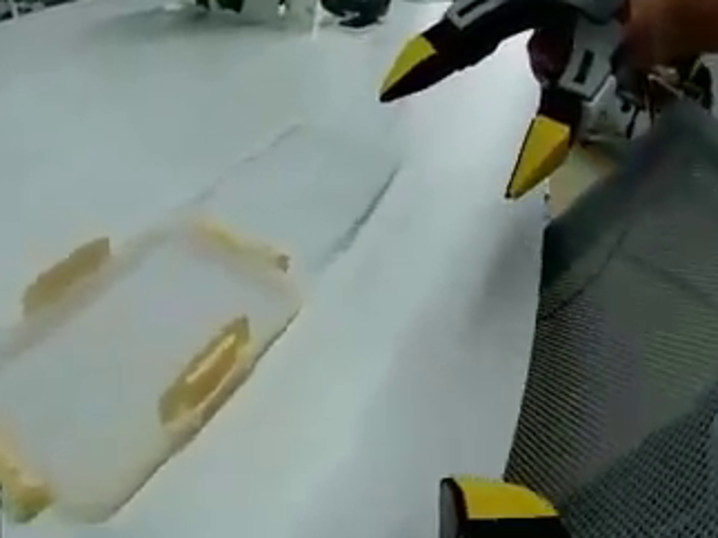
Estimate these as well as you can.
The point at column 185, row 96 is how far from the camera in inches? Leave out the unit.
18.3
The point at column 290, row 472 is how far from the camera in inches? Leave out the unit.
7.3
The point at column 363, row 347 is how far from the camera in inches? Leave out the unit.
9.7
